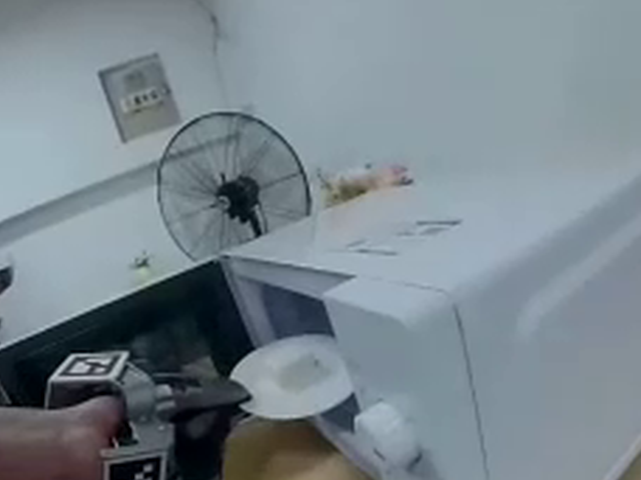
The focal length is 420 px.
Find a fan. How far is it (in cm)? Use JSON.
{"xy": [229, 172], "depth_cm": 189.4}
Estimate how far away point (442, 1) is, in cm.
104.9
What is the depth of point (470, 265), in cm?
20.3
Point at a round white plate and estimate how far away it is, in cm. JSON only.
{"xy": [299, 377], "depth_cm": 47.0}
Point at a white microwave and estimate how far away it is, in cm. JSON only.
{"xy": [499, 318], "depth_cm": 19.1}
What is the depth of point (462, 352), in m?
0.187
